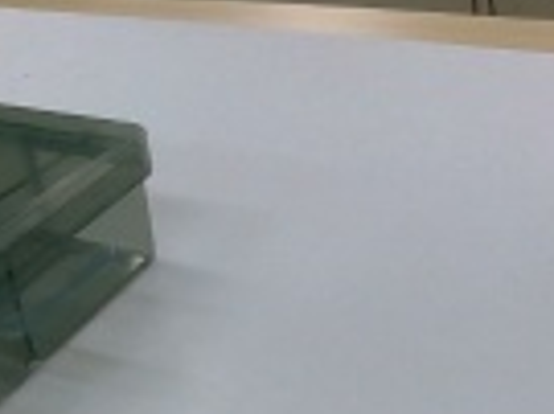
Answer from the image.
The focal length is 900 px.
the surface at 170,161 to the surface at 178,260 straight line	2.9 inches
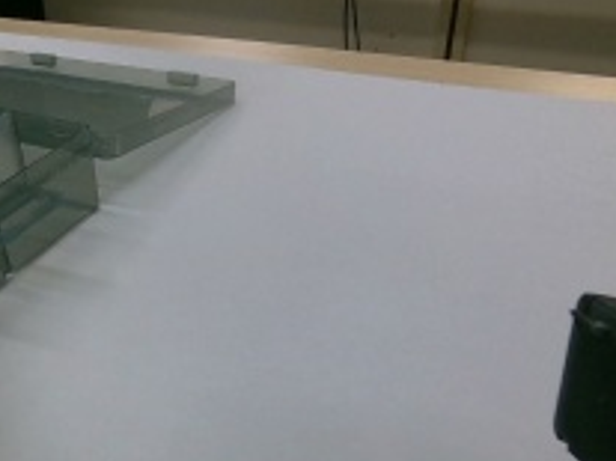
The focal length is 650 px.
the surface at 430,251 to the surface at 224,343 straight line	3.9 inches
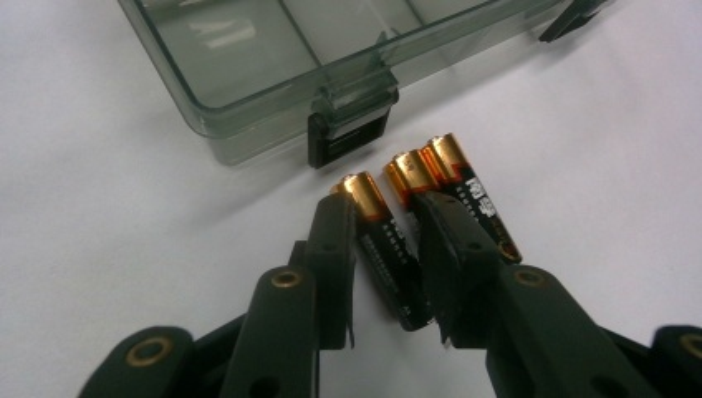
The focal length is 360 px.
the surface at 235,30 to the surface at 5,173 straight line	3.1 inches
